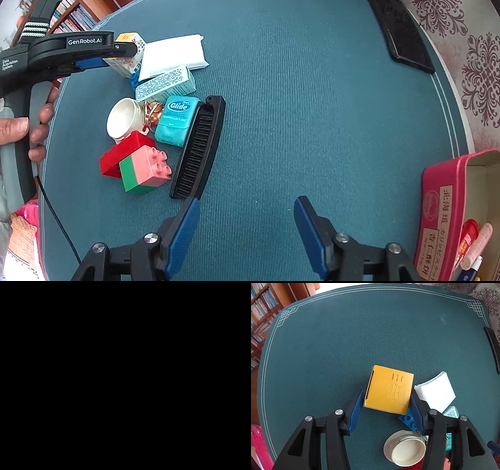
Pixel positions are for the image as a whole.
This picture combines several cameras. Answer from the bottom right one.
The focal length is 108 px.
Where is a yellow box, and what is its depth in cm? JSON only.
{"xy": [388, 390], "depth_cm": 10.4}
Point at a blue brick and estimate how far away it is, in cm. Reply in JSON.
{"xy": [407, 419], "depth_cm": 12.3}
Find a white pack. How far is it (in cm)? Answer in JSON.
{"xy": [436, 392], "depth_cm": 12.8}
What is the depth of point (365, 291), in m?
0.220
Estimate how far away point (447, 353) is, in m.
0.183
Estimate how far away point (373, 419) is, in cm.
13.7
